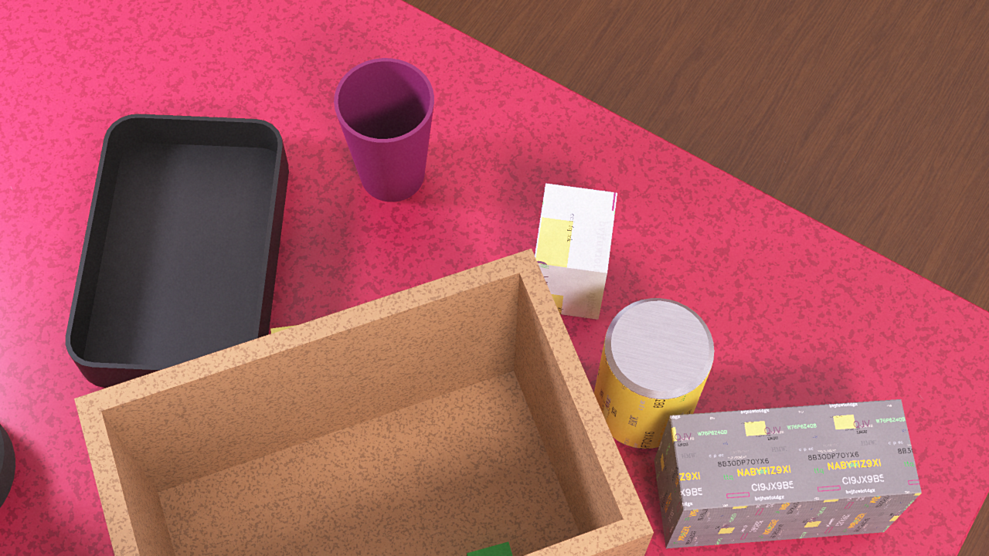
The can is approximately 7.0 cm in width.
